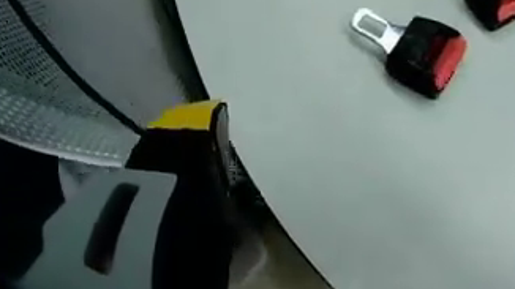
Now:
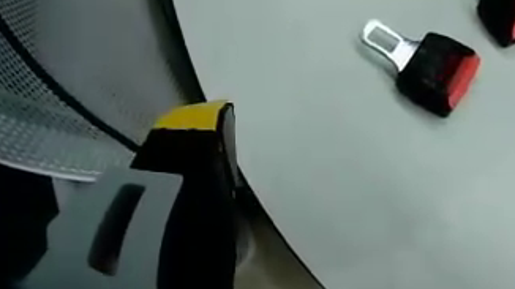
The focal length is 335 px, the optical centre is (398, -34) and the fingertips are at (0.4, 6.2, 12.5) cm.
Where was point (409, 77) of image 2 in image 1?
[396, 59]
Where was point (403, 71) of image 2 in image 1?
[391, 54]
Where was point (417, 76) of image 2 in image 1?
[404, 58]
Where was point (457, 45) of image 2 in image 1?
[443, 27]
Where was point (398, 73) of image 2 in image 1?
[387, 57]
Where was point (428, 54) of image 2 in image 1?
[415, 37]
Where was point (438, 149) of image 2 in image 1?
[428, 130]
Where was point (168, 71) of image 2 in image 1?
[171, 67]
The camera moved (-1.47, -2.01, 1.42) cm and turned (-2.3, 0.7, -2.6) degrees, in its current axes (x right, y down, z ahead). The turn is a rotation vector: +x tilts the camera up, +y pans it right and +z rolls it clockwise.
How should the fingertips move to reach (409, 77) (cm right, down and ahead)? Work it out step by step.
Match in image 1: (396, 59)
Lens distortion: small
Without the rotation = (396, 59) rotated by (2.3, -0.7, 2.6) degrees = (388, 44)
Parallax in y = 44 - 77 = -33 px
Pixels from centre = 44 - (-34) = 78 px
Depth = (focal length * move down - pixels from centre * move ahead) / parallax = (335 * (-2.01) - 78 * 1.42) / (-33) = (-673.35 - 110.76) / (-33) = -784.11 / (-33) = 23.8 cm
Right of the camera ~ 0.8 cm
Down from the camera ~ 8.2 cm
Offset = (right, down, depth) - fingertips = (0.8, 8.2, 23.8) - (0.4, 6.2, 12.5) = (0.4, 2.0, 11.3) cm
Between the fingers? no
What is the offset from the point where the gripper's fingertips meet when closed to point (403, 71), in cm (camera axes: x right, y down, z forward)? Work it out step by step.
Match in image 1: (391, 54)
Lens distortion: small
Without the rotation = (391, 54) rotated by (2.3, -0.7, 2.6) degrees = (383, 39)
Parallax in y = 39 - 71 = -32 px
Pixels from centre = 39 - (-34) = 73 px
Depth = (focal length * move down - pixels from centre * move ahead) / parallax = (335 * (-2.01) - 73 * 1.42) / (-32) = (-673.35 - 103.66) / (-32) = -777.01 / (-32) = 24.3 cm
Right of the camera ~ 0.4 cm
Down from the camera ~ 7.9 cm
Offset = (right, down, depth) - fingertips = (0.4, 7.9, 24.3) - (0.4, 6.2, 12.5) = (0.0, 1.7, 11.8) cm
Between the fingers? no
